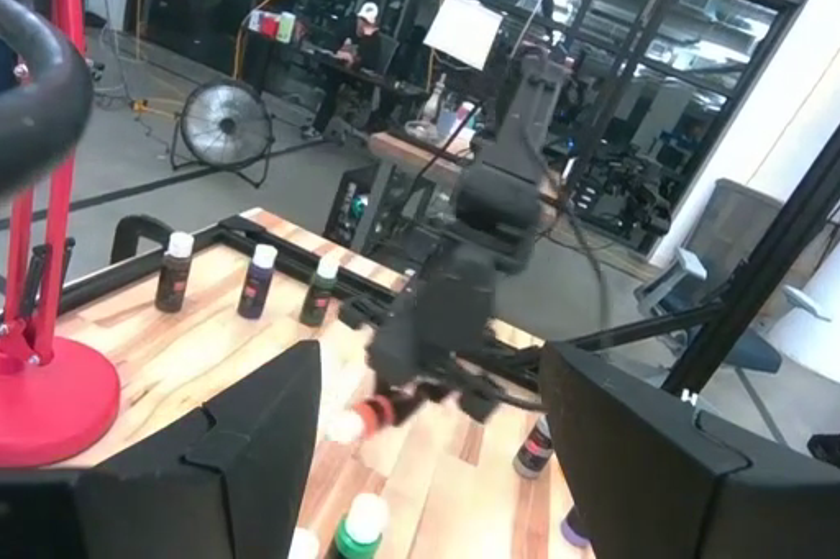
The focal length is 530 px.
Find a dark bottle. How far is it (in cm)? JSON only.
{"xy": [173, 277], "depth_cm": 64.6}
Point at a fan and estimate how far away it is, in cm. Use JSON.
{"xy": [223, 125], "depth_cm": 324.2}
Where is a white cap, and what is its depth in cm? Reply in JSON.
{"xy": [366, 517], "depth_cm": 38.0}
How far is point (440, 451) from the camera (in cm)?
61.5
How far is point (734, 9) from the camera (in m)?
3.71
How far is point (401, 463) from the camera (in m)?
0.58
